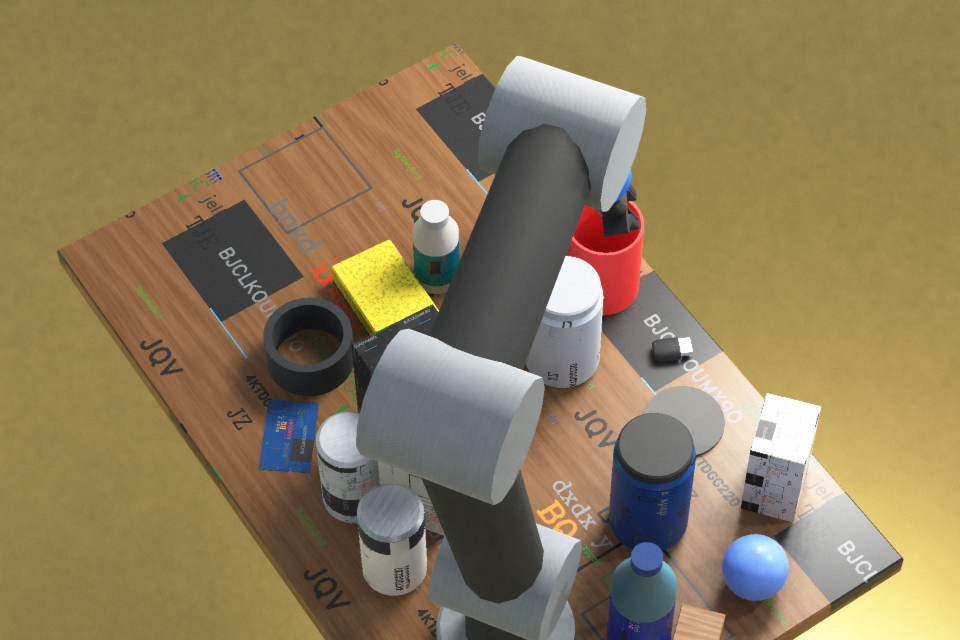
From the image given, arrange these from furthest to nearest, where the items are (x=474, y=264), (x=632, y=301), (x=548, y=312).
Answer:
(x=632, y=301) > (x=548, y=312) > (x=474, y=264)

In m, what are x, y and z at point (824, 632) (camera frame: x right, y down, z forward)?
(0.487, 0.442, 3.480)

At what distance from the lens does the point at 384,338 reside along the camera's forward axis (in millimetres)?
2475

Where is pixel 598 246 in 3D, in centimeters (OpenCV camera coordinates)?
(13.0, -8.1, 270.8)

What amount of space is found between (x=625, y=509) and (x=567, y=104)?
53.9 cm

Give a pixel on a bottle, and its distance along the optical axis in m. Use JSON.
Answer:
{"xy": [642, 596], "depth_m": 2.326}

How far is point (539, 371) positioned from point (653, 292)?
0.17 meters

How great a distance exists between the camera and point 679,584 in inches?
98.36

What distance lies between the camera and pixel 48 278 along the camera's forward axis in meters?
3.83

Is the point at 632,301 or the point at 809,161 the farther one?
the point at 809,161

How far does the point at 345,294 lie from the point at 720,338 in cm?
119.5

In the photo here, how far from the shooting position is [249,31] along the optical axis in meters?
4.10

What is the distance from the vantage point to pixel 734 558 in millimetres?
2450

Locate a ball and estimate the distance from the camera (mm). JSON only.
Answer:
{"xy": [755, 567], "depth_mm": 2438}

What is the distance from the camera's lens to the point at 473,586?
7.429 ft

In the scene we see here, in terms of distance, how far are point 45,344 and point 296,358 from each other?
1200 millimetres

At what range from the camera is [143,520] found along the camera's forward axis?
11.773ft

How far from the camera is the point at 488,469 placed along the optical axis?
1.85m

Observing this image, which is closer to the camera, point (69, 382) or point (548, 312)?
point (548, 312)
